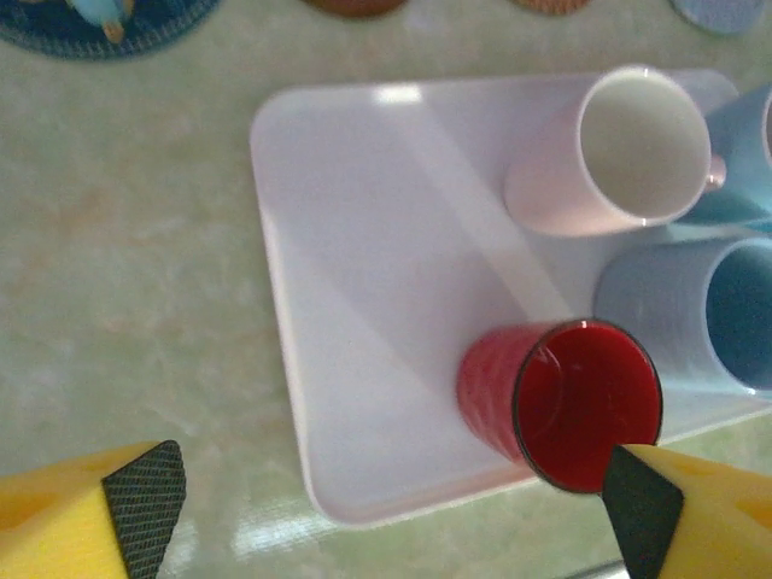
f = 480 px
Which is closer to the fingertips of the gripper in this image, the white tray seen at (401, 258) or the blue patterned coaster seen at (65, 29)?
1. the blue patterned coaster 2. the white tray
2
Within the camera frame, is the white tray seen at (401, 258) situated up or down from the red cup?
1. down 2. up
2
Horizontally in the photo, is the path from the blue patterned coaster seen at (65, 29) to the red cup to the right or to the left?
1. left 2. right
2
